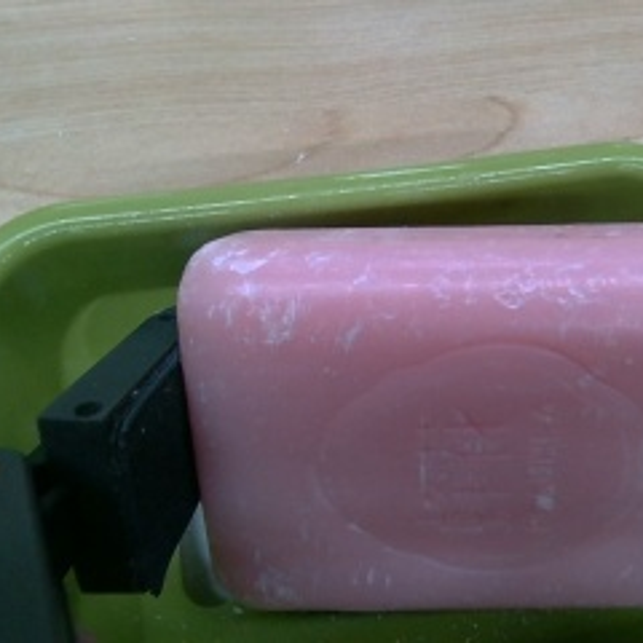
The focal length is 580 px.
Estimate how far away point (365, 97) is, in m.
0.136
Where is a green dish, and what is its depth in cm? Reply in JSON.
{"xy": [65, 277], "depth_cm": 9.3}
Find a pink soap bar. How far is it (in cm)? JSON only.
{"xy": [488, 395], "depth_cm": 7.0}
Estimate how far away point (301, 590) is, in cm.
7.9
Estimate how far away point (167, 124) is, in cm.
13.1
